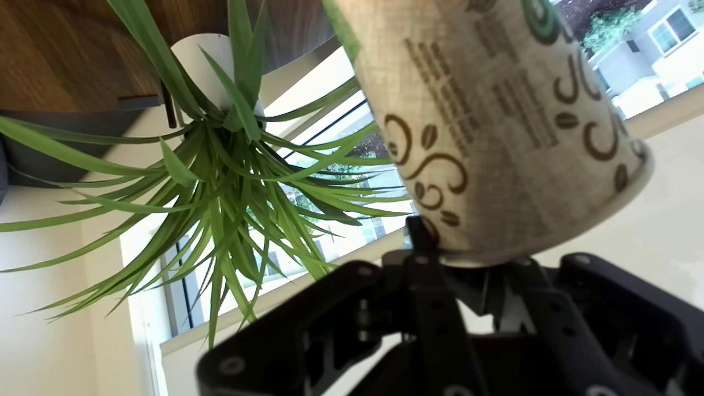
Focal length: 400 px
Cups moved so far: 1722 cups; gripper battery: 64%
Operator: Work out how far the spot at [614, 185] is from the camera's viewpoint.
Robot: Its depth is about 0.115 m.
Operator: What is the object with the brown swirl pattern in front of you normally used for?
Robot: It is normally used for holding a drink such as coffee.
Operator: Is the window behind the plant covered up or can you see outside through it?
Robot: Uncovered, with outside visible
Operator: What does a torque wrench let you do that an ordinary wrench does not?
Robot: It lets you tighten a bolt to a chosen amount of torque.
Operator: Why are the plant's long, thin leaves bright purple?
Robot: They aren't purple; they're green.
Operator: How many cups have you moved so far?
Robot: 1722 cups
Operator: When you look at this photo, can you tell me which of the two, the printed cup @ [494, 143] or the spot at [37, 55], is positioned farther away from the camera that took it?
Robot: I think the spot at [37, 55].
